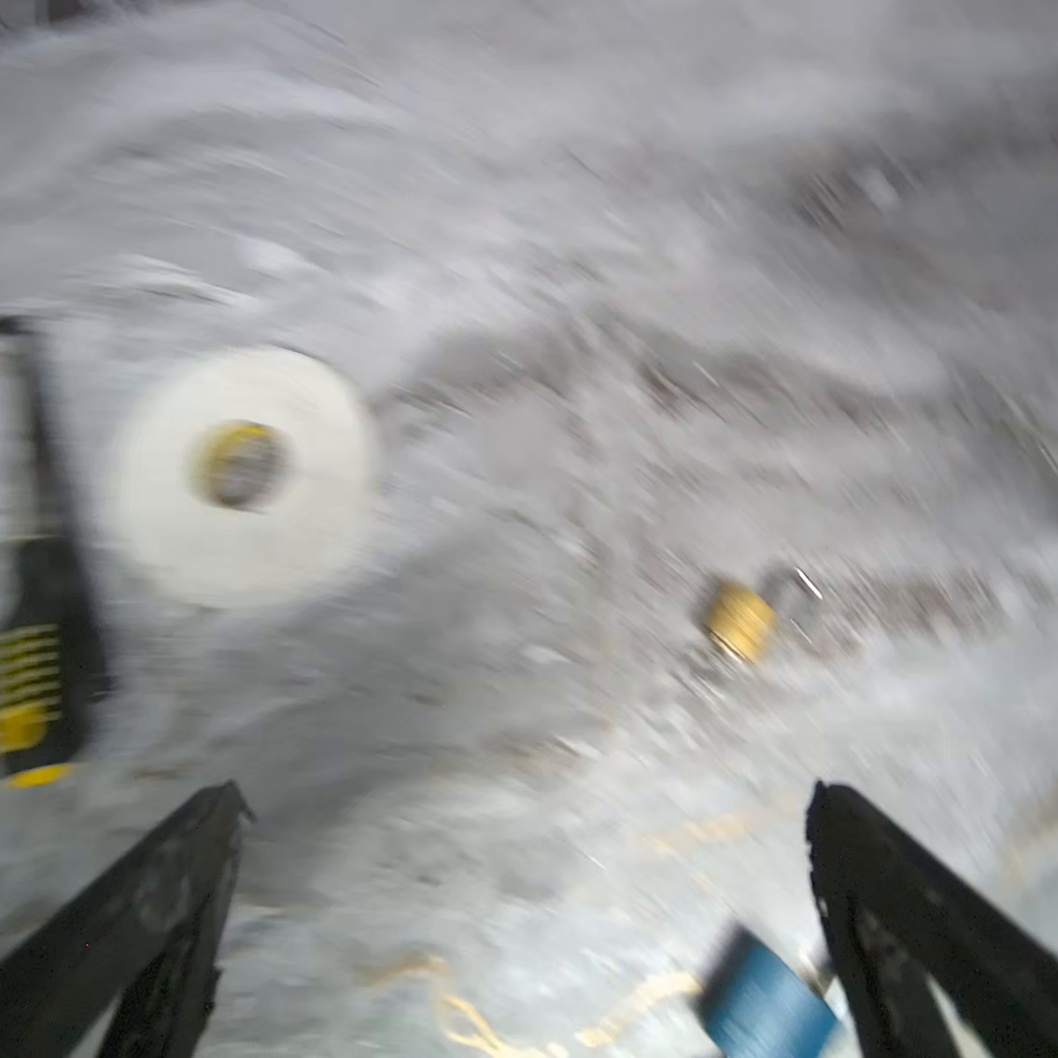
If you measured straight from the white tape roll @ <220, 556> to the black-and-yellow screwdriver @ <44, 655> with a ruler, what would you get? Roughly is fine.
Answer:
roughly 7 centimetres
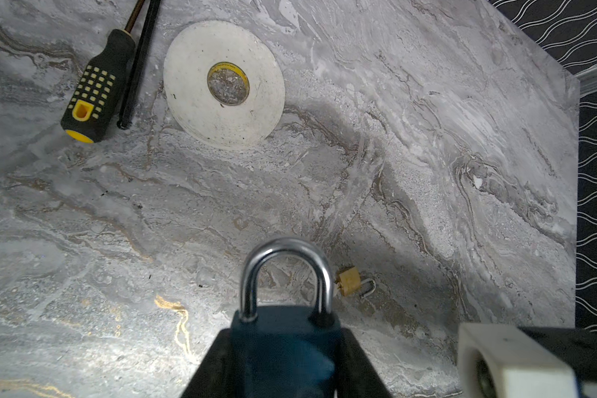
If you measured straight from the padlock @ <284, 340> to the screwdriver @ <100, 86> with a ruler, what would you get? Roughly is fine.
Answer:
roughly 22 centimetres
